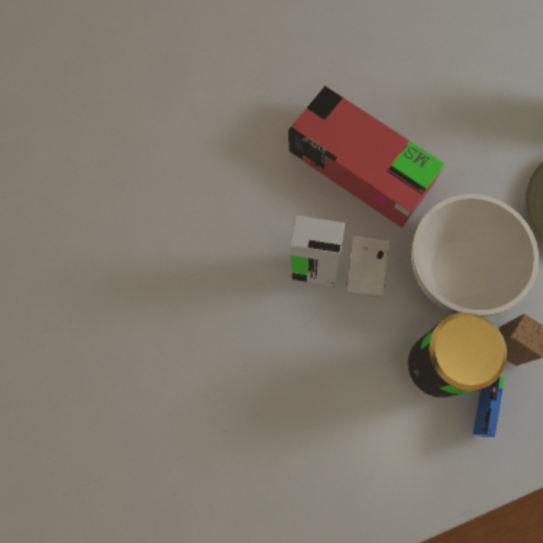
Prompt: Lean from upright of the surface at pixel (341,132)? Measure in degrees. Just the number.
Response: 90

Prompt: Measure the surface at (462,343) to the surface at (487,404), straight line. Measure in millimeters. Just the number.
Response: 107

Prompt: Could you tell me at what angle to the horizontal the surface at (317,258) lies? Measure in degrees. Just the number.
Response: 90

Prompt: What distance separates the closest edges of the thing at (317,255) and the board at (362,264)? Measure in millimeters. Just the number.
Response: 13

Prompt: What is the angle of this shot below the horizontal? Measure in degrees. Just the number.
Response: 75

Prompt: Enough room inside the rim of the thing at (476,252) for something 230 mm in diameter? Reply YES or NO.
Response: NO.

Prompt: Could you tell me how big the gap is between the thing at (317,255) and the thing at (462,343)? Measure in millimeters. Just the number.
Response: 104

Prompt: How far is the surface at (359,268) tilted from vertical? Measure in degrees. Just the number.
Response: 90

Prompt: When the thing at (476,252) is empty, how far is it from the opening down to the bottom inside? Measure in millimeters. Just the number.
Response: 63

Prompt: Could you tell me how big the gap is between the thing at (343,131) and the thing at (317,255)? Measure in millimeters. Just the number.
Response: 72

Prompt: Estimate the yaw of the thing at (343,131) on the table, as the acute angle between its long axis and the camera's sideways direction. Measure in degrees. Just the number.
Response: 37

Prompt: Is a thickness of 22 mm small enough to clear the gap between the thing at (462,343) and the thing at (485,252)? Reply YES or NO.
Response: NO.

